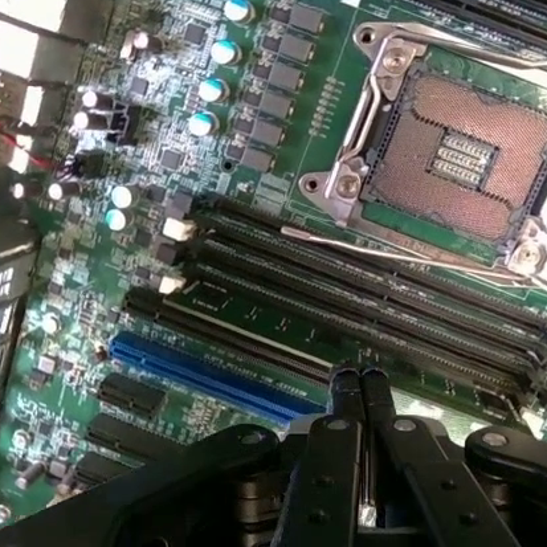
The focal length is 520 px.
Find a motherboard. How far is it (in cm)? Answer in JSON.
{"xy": [423, 146], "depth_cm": 18.5}
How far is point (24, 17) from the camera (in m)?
0.162
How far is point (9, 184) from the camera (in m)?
0.201
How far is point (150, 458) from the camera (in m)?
0.213
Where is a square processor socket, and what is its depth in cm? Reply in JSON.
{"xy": [464, 152], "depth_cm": 18.6}
